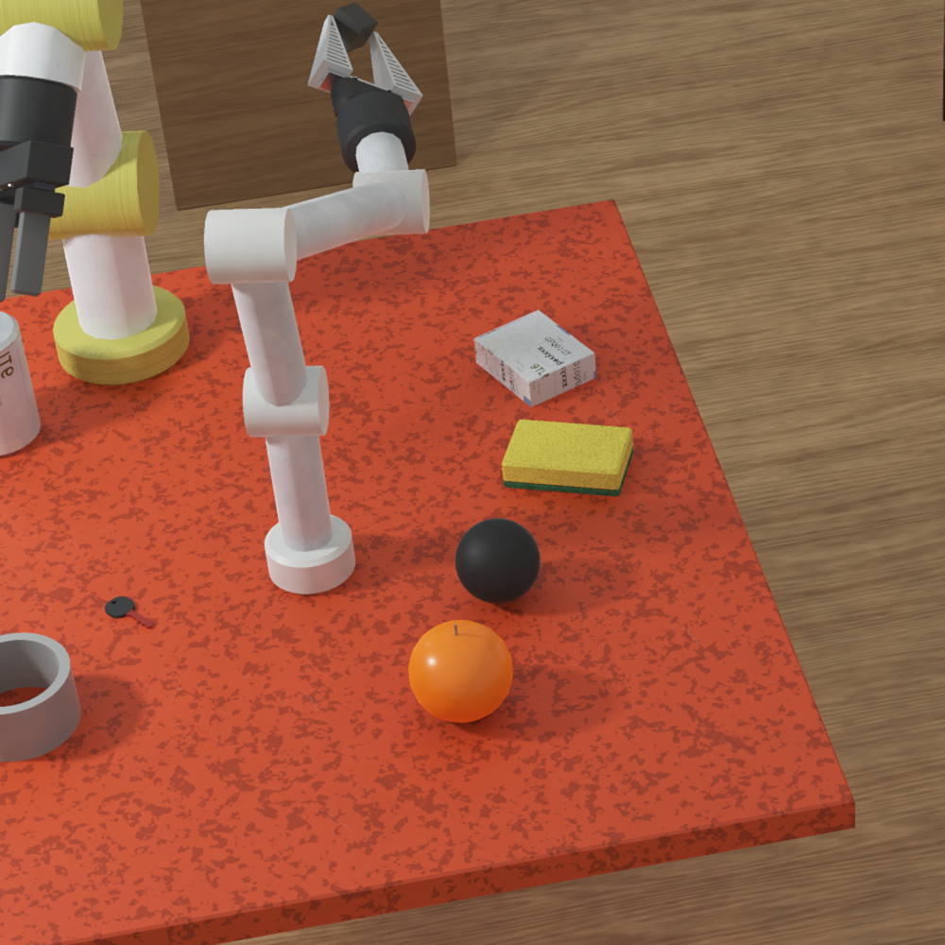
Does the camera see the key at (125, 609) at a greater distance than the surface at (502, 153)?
no

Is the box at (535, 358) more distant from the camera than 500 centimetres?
no

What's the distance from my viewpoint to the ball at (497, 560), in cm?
216 centimetres

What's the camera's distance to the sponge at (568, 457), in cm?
230 centimetres

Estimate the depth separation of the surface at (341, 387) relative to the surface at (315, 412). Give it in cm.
32 centimetres

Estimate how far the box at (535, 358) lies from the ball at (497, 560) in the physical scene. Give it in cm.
31 centimetres

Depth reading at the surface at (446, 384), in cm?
245 centimetres

